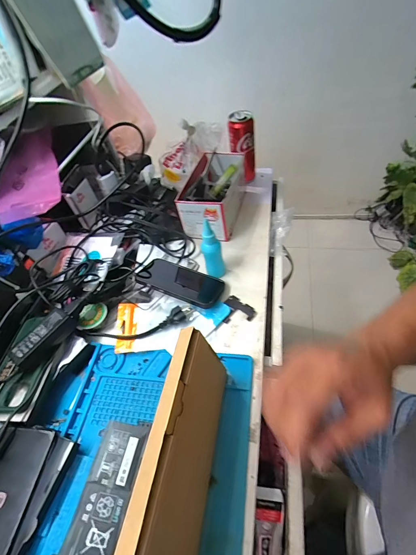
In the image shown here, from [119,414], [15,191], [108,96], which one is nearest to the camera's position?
[119,414]

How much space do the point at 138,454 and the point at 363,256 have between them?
1.45 m

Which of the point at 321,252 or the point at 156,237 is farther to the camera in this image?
the point at 321,252

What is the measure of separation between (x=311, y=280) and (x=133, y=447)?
1303 mm

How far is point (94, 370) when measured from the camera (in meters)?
0.45

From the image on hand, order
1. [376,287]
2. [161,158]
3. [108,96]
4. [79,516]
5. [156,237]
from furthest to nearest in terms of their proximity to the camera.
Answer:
[376,287]
[108,96]
[161,158]
[156,237]
[79,516]

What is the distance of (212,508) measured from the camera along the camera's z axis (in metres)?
0.33

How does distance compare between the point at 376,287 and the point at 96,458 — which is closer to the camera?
the point at 96,458

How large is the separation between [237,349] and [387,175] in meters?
1.40

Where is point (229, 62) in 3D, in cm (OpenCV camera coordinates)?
(5.3, -52.5, 70.6)

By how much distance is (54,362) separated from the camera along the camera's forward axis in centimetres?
43.8

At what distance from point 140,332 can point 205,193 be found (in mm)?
332

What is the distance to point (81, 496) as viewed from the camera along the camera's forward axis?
0.34m

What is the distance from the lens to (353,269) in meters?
1.47

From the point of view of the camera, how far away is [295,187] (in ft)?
5.02

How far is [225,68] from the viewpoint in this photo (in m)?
0.74

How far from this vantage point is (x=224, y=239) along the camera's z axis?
59.0 centimetres

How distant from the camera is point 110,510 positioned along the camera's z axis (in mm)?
329

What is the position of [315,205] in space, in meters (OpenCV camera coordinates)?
(0.596, -0.398, 1.605)

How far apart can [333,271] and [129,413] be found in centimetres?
132.8

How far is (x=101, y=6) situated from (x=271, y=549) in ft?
2.73

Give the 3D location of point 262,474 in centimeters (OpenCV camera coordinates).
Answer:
(7.5, 27.1, 39.9)

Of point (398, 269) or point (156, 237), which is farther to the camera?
point (398, 269)
